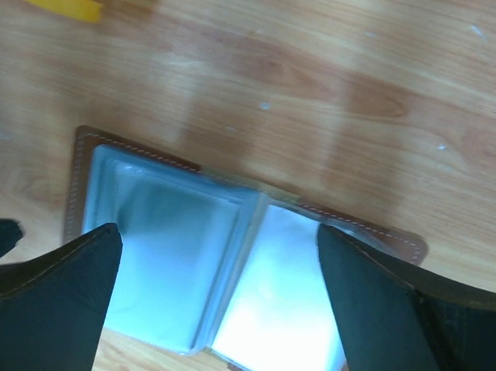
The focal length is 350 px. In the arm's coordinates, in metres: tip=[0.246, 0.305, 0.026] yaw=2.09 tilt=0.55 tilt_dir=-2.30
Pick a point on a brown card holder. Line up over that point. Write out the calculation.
Brown card holder: pixel (397, 242)
Where the gripper would land: (209, 234)
Error right in the image ≈ 0.079 m
Error up in the image ≈ -0.003 m
Image right, in the arm's axes = (cos(yaw), sin(yaw)) = (cos(2.09), sin(2.09)) = (-0.496, 0.868)
Image up, in the arm's axes = (-sin(yaw), cos(yaw)) = (-0.868, -0.496)
Move = error right × image right + error up × image up = 0.079 × (-0.496, 0.868) + (-0.003) × (-0.868, -0.496) = (-0.037, 0.070) m
Target = tip + move = (0.246, 0.305) + (-0.037, 0.070) = (0.209, 0.375) m
Length of the move = √((-0.037)² + 0.070²) = 0.079 m
Already lined up (within 0.02 m)? 0.079 ≥ 0.02, so no
